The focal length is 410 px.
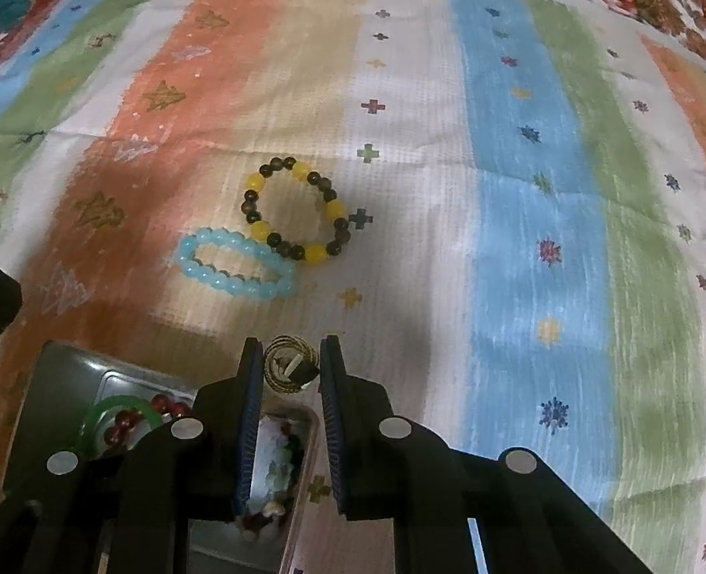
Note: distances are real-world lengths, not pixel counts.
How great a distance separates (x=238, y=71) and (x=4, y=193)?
25.1 cm

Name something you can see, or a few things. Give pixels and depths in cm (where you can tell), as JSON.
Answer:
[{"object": "coiled golden-brown bracelet", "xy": [291, 365]}, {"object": "striped cloth", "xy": [532, 219], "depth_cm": 28.2}, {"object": "light blue bead bracelet", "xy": [236, 270]}, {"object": "red bead bracelet", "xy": [123, 418]}, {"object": "grey metal box", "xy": [53, 396], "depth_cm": 16.8}]

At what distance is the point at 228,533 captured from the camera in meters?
0.19

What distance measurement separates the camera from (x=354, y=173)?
291mm

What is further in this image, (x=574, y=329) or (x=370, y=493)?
(x=574, y=329)

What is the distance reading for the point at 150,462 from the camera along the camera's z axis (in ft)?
0.21

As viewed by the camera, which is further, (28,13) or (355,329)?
(28,13)

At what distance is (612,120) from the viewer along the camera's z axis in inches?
13.64

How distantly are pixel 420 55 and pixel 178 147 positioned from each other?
24.8 centimetres

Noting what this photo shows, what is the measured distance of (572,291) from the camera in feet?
0.86

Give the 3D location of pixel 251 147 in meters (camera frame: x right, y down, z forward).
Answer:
(-0.078, -0.108, 0.298)

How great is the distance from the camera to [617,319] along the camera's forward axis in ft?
0.84

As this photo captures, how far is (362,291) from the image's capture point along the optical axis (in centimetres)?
25.6

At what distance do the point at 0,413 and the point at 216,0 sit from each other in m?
0.49

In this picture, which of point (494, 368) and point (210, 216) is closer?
point (494, 368)

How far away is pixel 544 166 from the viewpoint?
305 mm

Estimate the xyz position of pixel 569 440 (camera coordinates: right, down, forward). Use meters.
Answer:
(0.139, 0.098, 0.220)

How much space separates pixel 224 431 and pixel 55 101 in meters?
0.43
